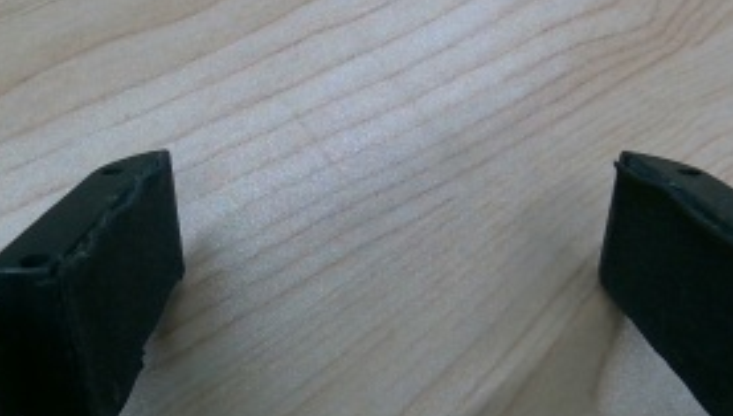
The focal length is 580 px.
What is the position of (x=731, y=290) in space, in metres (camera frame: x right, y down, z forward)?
(0.044, 0.010, 0.070)

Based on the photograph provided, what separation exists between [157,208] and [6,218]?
4.2 cm

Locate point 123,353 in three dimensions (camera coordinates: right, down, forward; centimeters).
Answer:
(-3.2, 1.9, 7.4)

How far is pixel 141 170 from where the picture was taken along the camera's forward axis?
8.2cm

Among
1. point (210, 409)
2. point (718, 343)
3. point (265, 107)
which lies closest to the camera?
point (718, 343)

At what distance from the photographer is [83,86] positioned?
117 millimetres

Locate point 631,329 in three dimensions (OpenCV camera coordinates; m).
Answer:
(0.047, 0.021, 0.102)

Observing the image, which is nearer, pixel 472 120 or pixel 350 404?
pixel 350 404

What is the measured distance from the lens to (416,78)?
12.2 cm

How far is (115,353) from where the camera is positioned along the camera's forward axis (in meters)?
0.072

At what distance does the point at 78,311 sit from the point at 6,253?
0.035 ft

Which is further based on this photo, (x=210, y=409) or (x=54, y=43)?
(x=54, y=43)

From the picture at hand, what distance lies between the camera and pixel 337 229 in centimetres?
10.7

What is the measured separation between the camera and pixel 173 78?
0.119m

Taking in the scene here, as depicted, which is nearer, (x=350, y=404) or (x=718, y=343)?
(x=718, y=343)

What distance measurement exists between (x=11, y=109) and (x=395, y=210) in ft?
0.263

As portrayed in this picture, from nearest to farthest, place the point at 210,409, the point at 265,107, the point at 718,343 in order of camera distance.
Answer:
the point at 718,343, the point at 210,409, the point at 265,107

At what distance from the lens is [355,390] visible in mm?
96

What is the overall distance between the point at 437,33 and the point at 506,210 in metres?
0.044

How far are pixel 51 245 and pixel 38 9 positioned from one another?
0.085 metres

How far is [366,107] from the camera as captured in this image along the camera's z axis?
0.118 metres

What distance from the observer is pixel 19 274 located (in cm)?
6.0
